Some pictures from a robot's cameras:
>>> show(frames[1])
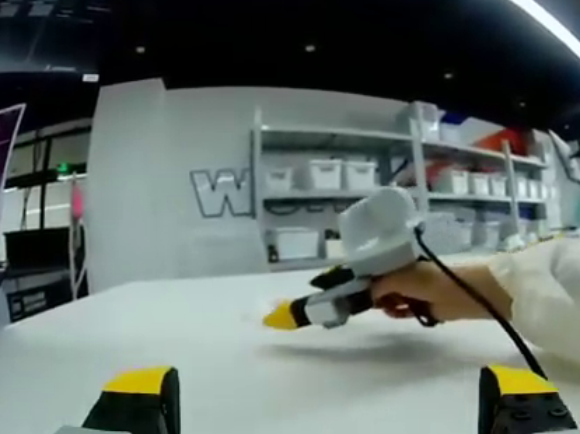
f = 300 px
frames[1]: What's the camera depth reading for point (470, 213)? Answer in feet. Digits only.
9.1
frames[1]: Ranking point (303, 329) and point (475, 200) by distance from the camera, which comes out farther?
point (475, 200)
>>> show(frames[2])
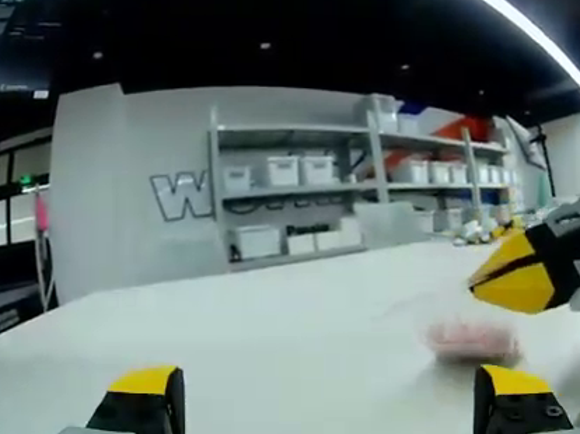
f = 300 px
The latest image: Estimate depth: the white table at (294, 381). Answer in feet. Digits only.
0.7
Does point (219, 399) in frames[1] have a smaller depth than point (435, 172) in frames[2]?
Yes
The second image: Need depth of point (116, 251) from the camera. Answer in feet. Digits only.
7.9
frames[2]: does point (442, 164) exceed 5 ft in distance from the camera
Yes
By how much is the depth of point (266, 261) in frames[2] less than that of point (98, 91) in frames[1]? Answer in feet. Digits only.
1.2
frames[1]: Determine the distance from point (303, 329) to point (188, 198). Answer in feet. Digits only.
8.2
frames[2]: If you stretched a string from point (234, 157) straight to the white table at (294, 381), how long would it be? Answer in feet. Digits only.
8.5
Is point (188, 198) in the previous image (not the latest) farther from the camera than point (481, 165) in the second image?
No
